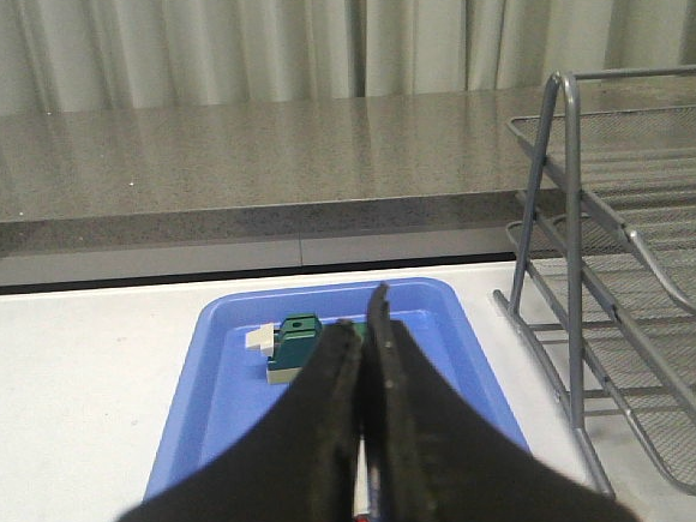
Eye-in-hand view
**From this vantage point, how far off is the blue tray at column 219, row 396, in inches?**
21 in

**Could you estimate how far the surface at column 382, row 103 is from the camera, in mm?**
1171 mm

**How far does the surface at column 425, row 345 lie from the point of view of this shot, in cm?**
59 cm

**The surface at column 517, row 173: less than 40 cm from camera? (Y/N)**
N

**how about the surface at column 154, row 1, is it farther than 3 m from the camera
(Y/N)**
N

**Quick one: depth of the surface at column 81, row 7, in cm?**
116 cm

